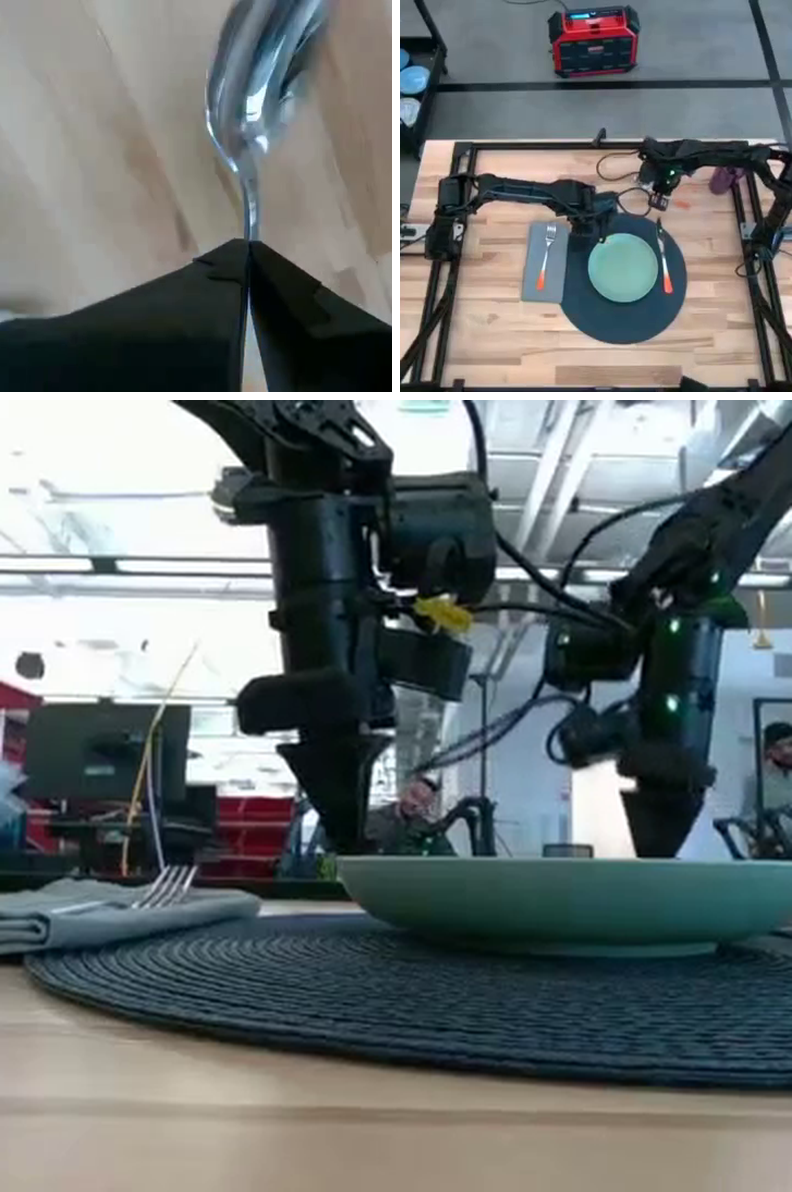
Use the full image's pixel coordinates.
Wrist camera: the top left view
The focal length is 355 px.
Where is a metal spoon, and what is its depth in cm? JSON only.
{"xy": [253, 75], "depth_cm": 11.6}
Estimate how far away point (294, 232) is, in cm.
13.3
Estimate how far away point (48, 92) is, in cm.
11.9
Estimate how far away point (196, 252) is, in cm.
13.4
